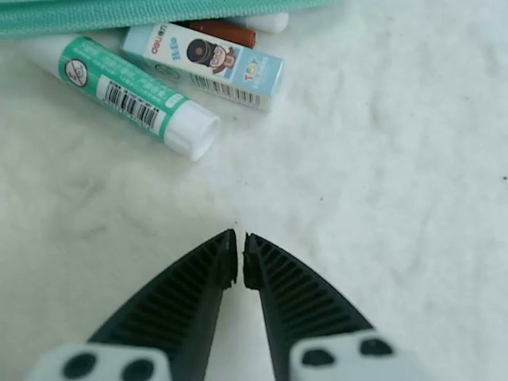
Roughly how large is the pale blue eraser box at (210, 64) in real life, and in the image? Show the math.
Real size ≈ 7.0 cm
Endpoints: (125, 39), (278, 85)
Size in the image = √((278 − 125)² + (85 − 39)²) = 160 px
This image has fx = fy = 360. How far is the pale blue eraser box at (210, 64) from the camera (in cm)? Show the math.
Depth = focal length × real size / size in the image = 360 × 7.0 / 160 = 15.8 cm
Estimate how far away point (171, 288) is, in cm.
10.2
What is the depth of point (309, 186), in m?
0.17
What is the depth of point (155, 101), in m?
0.14
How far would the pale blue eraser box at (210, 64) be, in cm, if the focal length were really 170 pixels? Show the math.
Depth = focal length × real size / size in the image = 170 × 7.0 / 160 = 7.4 cm
